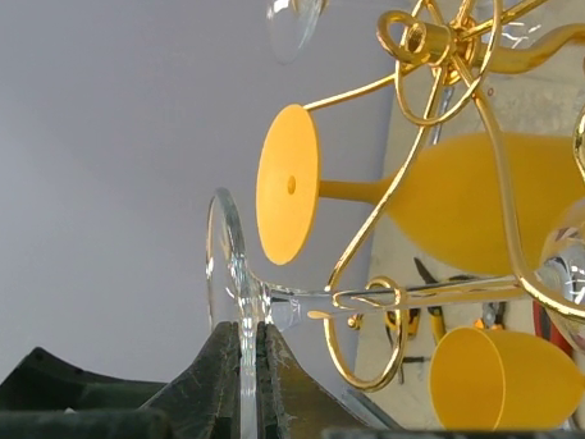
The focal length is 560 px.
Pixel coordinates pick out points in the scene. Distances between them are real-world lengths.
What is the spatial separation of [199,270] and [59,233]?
199mm

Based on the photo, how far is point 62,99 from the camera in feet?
2.320

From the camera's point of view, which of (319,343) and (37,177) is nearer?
(37,177)

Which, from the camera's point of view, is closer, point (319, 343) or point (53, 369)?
point (53, 369)

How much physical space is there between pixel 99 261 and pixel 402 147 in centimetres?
46.0

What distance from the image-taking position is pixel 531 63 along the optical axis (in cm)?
22.2

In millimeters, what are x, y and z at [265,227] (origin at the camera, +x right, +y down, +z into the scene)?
(-14, 4, 288)

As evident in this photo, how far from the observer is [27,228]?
0.713 m

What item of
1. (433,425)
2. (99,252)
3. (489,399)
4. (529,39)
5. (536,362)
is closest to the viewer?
(536,362)

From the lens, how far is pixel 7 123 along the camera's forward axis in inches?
27.14

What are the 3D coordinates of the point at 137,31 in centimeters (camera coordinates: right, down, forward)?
(-20.5, -24.8, 72.8)

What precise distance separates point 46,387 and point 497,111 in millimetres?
540

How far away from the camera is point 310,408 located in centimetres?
8.5

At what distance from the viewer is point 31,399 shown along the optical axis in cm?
39.0

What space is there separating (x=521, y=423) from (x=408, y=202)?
0.199 meters

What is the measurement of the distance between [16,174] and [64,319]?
0.206 m

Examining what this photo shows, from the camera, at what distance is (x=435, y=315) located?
27.46 inches

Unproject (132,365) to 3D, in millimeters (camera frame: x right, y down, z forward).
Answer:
(-232, 211, 783)

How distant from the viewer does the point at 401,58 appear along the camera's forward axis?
19.7cm

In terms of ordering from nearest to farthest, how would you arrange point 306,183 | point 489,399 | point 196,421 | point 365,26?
point 196,421
point 306,183
point 489,399
point 365,26

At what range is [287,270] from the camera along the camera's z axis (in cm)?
84.5

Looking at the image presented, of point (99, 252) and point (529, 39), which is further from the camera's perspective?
point (99, 252)

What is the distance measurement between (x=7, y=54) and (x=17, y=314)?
0.338m
